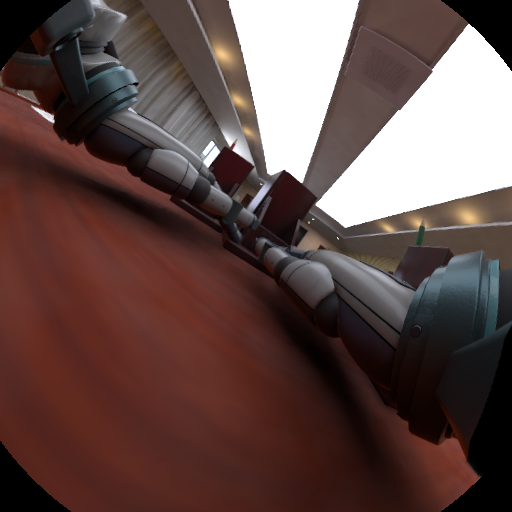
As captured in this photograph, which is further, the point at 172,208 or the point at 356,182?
the point at 356,182

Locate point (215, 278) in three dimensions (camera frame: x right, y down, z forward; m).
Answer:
(-0.024, 0.014, 0.113)

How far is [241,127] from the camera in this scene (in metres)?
3.804

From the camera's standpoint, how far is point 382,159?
7.188 ft

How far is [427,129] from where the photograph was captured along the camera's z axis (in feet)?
3.659

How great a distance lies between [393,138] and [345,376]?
281.0 centimetres

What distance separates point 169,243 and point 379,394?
0.563 ft

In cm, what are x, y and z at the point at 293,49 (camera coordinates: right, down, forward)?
(43.4, -239.1, 122.8)

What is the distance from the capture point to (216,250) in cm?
17.8

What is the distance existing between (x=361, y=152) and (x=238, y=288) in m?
3.313

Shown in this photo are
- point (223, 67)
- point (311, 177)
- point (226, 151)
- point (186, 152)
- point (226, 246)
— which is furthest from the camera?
point (311, 177)

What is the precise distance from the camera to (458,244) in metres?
1.796

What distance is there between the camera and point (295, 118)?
269.2 centimetres

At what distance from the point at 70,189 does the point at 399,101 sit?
2.309m

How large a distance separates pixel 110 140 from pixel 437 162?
2.849m

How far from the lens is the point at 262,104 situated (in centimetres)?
277.6

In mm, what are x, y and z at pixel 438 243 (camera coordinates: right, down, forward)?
(3290, -225, 2302)

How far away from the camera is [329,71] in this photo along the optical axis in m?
1.325

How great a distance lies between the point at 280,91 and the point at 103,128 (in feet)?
10.809

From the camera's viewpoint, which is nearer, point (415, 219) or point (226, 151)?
point (226, 151)

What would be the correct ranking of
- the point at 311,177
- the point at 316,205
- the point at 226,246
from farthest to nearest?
1. the point at 316,205
2. the point at 311,177
3. the point at 226,246

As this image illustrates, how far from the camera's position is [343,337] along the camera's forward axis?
6.3cm

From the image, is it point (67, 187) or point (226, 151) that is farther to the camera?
point (226, 151)
